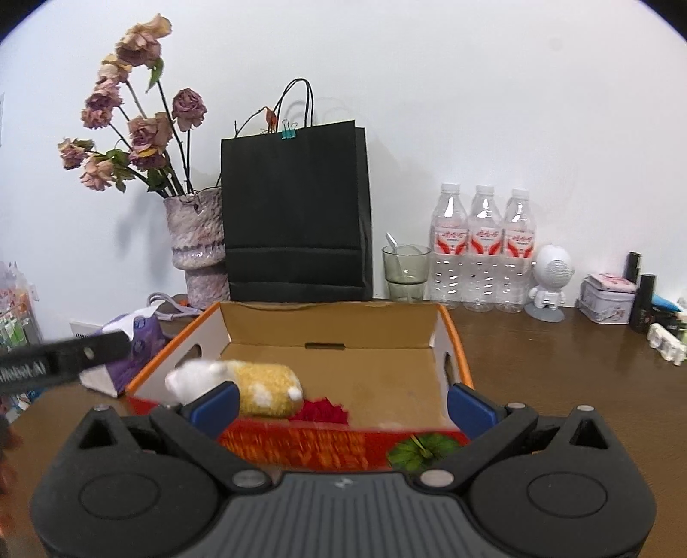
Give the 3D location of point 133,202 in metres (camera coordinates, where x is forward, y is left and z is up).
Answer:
(0.681, 0.565, 0.286)

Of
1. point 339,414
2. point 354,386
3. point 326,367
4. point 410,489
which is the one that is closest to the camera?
point 410,489

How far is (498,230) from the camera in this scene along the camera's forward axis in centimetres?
48.7

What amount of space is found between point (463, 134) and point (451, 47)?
0.18 m

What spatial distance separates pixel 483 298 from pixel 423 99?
0.38 metres

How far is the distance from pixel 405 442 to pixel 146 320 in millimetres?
395

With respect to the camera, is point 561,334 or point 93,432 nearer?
point 93,432

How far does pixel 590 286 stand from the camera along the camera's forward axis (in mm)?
492

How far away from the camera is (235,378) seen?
0.29 metres

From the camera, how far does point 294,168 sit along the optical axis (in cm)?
47.1

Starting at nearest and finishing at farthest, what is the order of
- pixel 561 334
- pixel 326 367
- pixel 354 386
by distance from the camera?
pixel 354 386
pixel 326 367
pixel 561 334

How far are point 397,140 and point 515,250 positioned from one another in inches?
11.11

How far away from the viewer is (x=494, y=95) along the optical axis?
425 millimetres

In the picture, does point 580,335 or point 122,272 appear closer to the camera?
point 580,335

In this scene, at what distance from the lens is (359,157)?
1.454 ft

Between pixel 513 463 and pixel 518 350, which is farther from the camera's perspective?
pixel 518 350

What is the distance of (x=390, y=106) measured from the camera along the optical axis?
0.48 m

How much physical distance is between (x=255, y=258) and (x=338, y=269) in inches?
5.93

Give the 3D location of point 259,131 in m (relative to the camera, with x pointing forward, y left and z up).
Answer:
(0.518, 0.160, 0.336)

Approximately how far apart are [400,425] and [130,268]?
84.8cm

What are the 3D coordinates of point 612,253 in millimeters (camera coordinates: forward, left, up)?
(479, -553, 117)

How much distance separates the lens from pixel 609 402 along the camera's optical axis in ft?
0.95

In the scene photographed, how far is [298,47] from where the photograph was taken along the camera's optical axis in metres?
0.46
